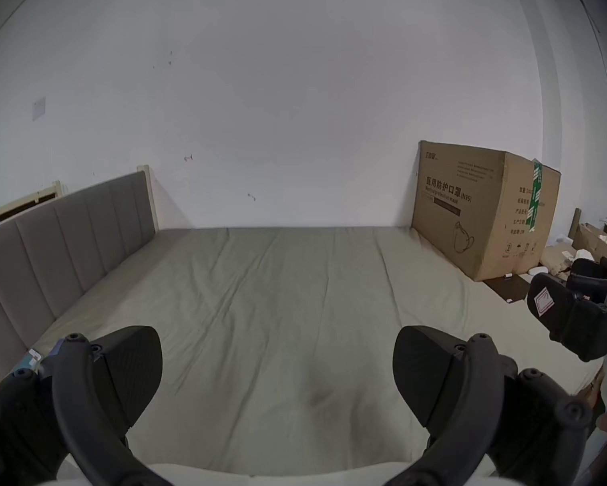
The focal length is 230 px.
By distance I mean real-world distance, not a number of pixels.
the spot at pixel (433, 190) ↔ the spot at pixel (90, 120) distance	2032 millimetres
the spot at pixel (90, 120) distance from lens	828 millimetres
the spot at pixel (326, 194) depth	1181 millimetres
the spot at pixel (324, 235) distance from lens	1122 millimetres
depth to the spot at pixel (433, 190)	1038 millimetres
